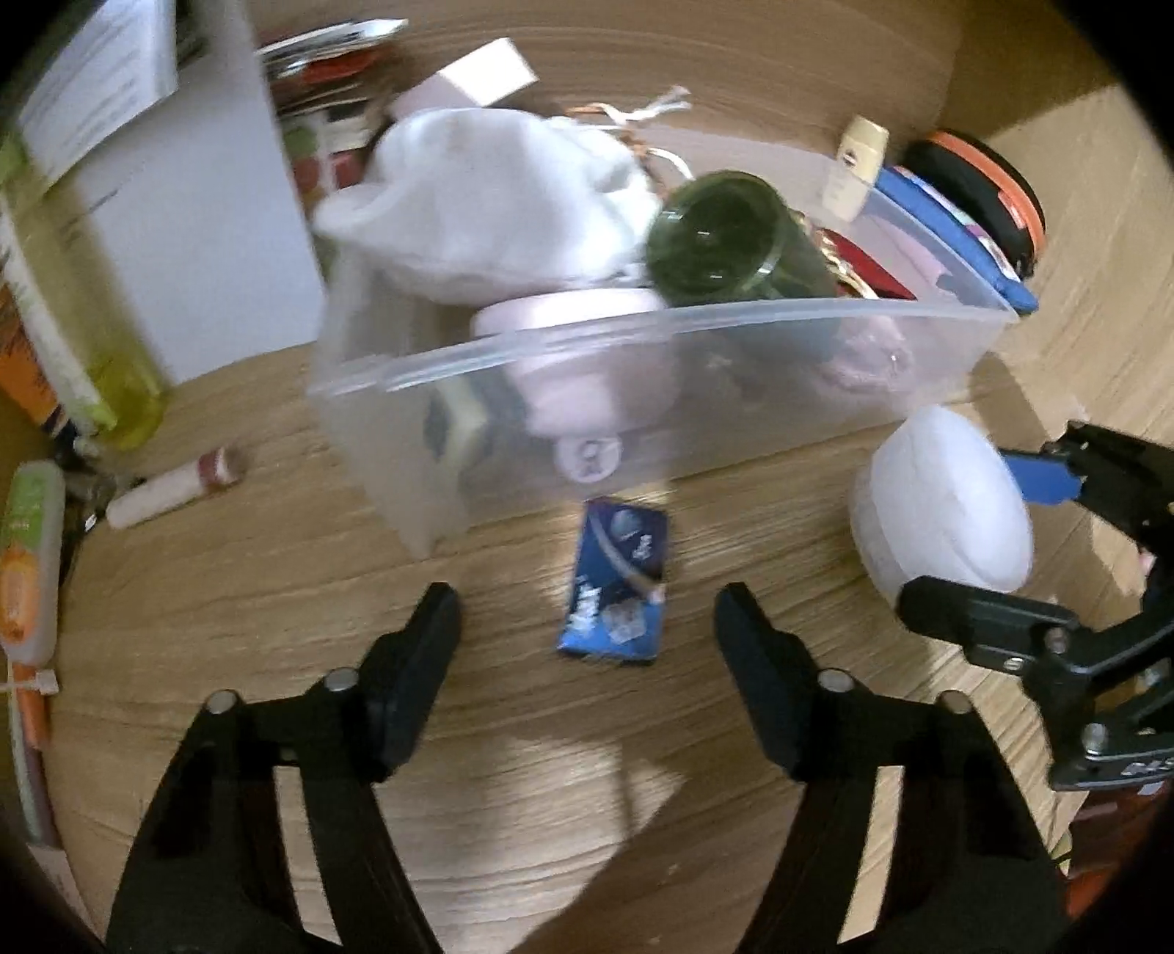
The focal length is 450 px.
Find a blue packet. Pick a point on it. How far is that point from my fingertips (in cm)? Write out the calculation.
Where the fingertips would meet: pixel (586, 593), depth ≈ 13.1 cm
Blue packet: pixel (617, 588), depth ≈ 12.5 cm
Forward = object depth - fingertip depth = 12.5 - 13.1 = -0.6 cm
Right of the fingertips ≈ 0.9 cm
Down from the fingertips ≈ -0.3 cm
Straight-line distance = √(forward² + right² + down²) = √((-0.6)² + 0.9² + (-0.3)²) = 1.1 cm
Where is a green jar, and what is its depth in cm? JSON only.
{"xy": [723, 240], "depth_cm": 9.2}
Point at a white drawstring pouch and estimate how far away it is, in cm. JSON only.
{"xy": [475, 207], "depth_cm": 9.4}
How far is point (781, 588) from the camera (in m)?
0.13
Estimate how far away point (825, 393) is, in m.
0.13
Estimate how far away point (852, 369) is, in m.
0.12
